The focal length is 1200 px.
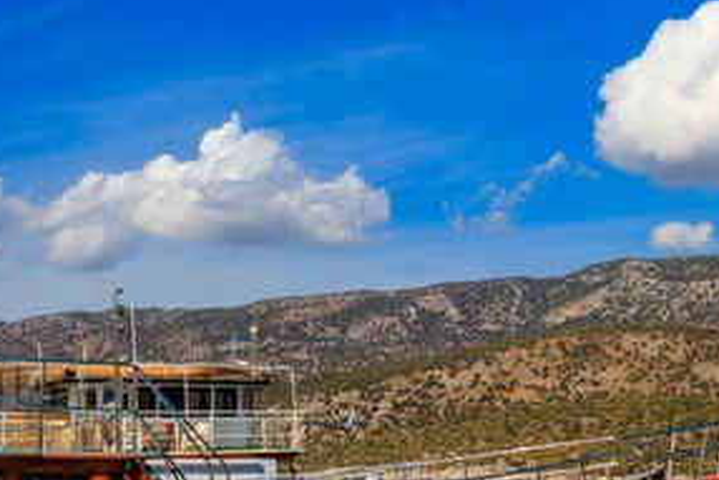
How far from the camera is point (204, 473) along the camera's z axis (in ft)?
69.2

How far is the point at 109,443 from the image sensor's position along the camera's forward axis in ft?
56.0

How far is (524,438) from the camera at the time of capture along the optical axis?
250 ft

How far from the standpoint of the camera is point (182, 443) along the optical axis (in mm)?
22735

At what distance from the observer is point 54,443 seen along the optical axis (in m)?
16.5

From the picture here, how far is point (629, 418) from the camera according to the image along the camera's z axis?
7916 centimetres

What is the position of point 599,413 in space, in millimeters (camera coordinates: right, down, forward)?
(15608, 11457, 81120)

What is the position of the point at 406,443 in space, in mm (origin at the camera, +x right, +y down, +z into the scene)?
(2910, 13128, 77769)

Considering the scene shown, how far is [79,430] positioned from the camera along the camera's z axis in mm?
14971

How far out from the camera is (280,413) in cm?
2478

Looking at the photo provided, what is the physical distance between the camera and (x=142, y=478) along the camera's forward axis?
48.1 ft

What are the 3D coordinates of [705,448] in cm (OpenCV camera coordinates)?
(527, 323, 1918)
